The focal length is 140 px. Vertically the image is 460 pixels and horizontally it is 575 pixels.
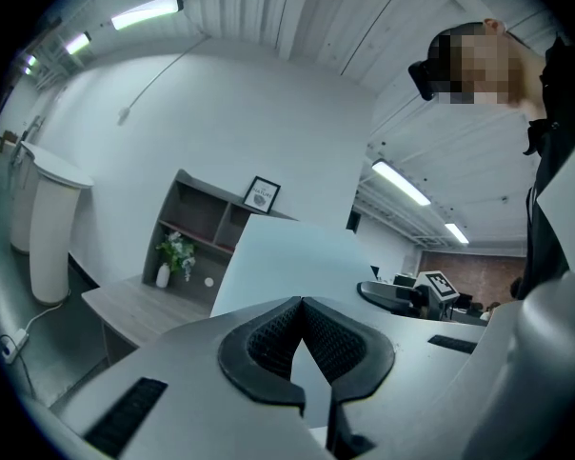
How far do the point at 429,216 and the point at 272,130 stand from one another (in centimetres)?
389.2

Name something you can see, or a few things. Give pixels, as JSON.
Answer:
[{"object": "board", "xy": [286, 259]}]

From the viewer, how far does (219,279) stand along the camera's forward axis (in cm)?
74.1

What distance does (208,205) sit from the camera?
73.7 centimetres

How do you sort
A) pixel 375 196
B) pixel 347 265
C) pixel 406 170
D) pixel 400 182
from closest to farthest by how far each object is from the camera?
pixel 347 265 < pixel 400 182 < pixel 406 170 < pixel 375 196

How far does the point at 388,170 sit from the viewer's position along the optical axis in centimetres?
145.7

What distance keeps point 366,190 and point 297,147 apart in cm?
236.5

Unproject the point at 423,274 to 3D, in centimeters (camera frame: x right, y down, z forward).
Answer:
(23.4, 8.0, 18.5)

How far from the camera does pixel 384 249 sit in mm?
3927

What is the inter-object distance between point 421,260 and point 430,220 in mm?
2419

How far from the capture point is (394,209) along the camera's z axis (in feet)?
9.20

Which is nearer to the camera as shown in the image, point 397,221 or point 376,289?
point 376,289

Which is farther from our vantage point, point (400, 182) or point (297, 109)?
point (400, 182)

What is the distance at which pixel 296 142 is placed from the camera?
0.84 meters

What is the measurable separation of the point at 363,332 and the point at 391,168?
2.01 metres

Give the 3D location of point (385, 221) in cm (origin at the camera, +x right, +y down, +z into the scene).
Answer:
(276.9, -23.5, 357.7)

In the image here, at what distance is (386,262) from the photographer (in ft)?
12.89

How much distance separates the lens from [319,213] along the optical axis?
0.85m
